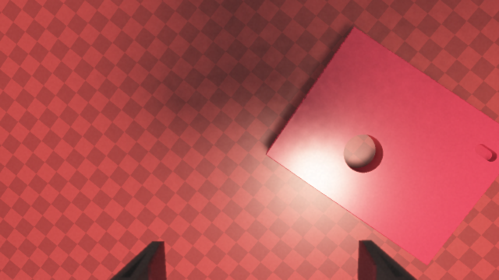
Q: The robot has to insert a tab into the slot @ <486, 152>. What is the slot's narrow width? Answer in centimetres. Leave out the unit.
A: 0.7
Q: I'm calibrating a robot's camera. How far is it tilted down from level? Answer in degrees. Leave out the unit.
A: 83
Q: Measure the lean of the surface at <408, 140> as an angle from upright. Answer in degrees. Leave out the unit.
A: 90
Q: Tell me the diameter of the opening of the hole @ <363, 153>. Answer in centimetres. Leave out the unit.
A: 2.7
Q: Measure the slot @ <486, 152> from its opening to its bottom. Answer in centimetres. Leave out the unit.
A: 0.7
